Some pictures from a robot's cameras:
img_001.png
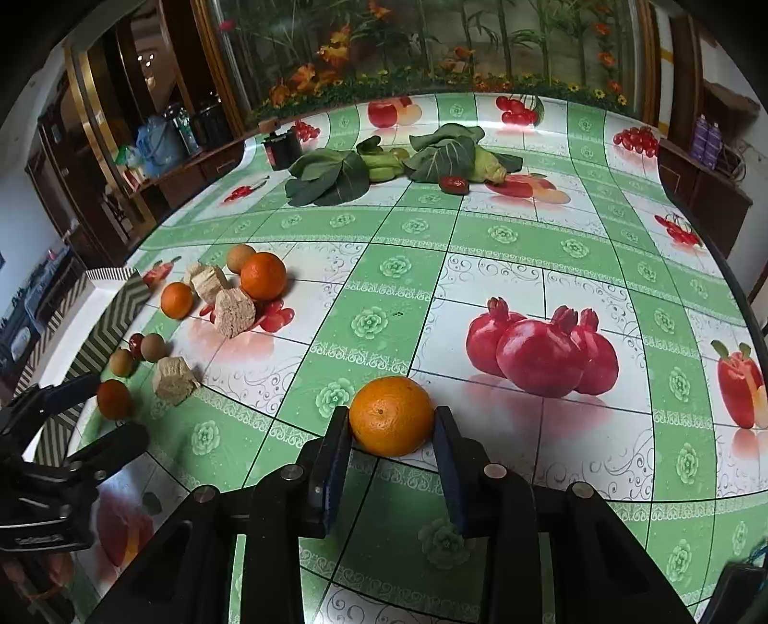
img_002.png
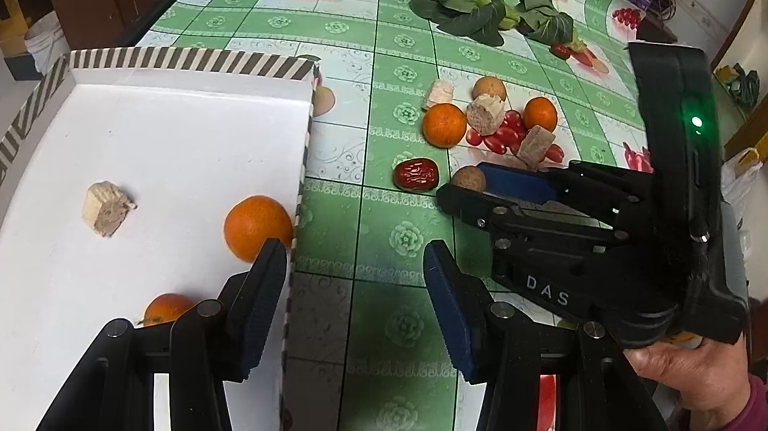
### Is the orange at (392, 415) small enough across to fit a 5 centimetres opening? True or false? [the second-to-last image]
true

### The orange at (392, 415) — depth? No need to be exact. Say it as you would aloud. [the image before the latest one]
ten centimetres

